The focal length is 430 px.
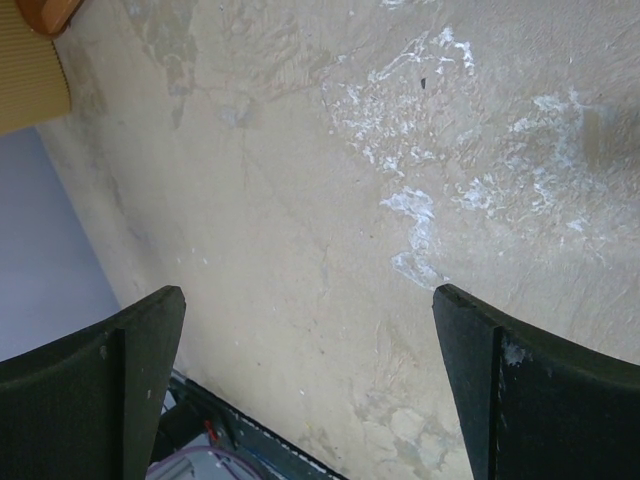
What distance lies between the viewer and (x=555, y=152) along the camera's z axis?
0.165 metres

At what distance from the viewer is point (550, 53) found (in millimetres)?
153

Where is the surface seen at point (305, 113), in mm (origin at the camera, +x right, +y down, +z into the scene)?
(-9, -74, 253)

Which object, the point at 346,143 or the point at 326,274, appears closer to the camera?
the point at 346,143

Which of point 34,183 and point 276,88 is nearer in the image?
point 276,88

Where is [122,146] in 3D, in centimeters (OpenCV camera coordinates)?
(-22.3, -10.5, 48.2)

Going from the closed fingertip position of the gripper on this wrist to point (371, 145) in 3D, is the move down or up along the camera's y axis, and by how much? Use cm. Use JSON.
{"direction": "up", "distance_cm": 6.7}

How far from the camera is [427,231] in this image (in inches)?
8.85

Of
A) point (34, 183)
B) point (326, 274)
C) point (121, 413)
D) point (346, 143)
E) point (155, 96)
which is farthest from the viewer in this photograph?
point (34, 183)

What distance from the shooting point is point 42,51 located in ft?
1.623

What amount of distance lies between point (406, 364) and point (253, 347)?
0.704ft

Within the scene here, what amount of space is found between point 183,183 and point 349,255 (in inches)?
8.22

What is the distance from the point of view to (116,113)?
454 mm

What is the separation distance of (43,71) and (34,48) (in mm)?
25

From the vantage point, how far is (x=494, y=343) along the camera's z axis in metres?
0.101

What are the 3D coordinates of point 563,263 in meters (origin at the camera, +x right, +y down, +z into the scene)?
(0.101, 0.010, 0.180)

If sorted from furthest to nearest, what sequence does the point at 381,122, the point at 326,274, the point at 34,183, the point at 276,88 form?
the point at 34,183 → the point at 326,274 → the point at 276,88 → the point at 381,122

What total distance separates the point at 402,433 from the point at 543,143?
0.237 m

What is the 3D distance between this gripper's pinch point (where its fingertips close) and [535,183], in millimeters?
103

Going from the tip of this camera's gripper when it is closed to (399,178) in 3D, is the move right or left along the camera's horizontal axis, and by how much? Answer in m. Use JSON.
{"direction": "right", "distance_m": 0.045}

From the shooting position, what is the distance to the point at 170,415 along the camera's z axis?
2.183 ft

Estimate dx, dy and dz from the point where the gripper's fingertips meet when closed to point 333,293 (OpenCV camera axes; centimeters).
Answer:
(1.4, 2.0, 15.9)

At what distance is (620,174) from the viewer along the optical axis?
153mm

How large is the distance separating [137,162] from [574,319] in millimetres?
435

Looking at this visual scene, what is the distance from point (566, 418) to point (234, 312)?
0.401 meters

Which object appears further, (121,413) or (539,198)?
(539,198)

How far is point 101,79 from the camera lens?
0.445 metres
